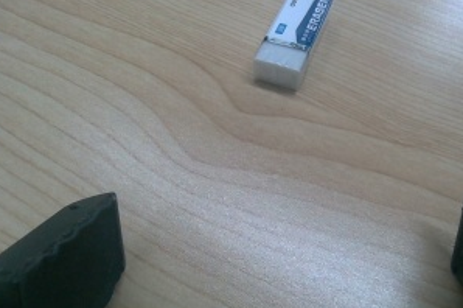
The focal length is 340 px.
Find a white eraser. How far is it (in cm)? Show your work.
Position in the image: (281, 58)
Opposite edges: (271, 30), (313, 46)
Span in pixels = √((313 - 271)² + (46 - 30)²) = 45 px
True span ≈ 1.7 cm
Distance from the camera = focal length · true span / span in pixels = 340 · 1.7 / 45 = 12.8 cm
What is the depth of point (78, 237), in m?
0.066
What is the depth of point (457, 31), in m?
0.140
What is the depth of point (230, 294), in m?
0.093
